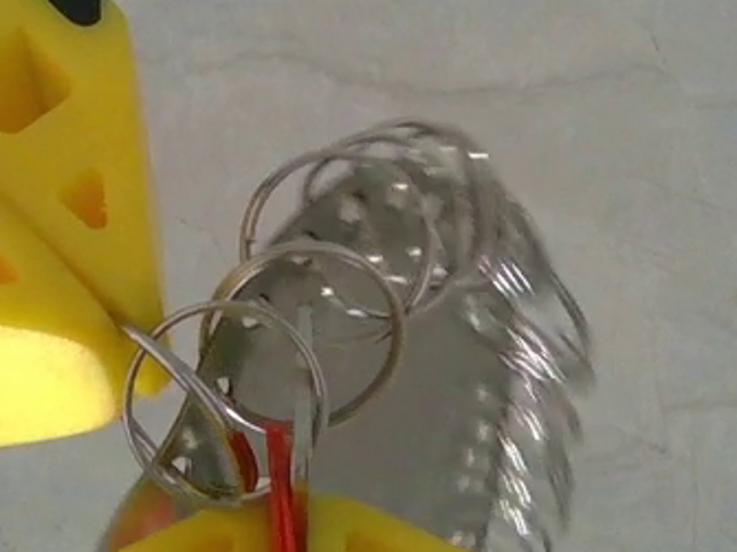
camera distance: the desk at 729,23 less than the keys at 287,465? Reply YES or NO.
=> NO
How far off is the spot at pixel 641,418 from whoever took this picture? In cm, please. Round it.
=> About 39 cm.
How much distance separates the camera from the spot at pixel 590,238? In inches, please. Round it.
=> Around 17 in.
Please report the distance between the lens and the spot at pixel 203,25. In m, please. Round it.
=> I'd estimate 0.55 m.
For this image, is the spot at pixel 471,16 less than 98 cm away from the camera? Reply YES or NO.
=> YES
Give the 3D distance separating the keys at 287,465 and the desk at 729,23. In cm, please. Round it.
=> roughly 42 cm
